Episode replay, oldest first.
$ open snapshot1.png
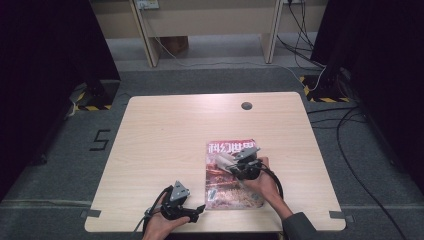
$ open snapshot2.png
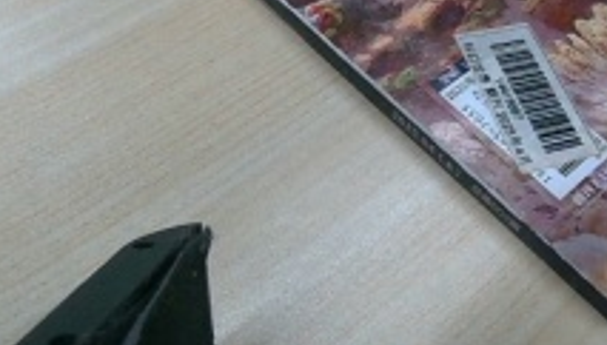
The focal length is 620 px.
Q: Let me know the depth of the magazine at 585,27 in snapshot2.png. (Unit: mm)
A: Close to 147 mm.
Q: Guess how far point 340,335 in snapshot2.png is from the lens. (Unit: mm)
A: Roughly 116 mm from the viewpoint.
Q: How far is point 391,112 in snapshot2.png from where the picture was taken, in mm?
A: It's about 140 mm away.
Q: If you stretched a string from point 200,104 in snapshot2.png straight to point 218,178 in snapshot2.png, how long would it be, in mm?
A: It comes to 20 mm.
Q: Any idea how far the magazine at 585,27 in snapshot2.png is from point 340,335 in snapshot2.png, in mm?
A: Straight line: 97 mm.
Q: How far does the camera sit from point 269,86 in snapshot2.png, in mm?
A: The camera is 148 mm from point 269,86 in snapshot2.png.
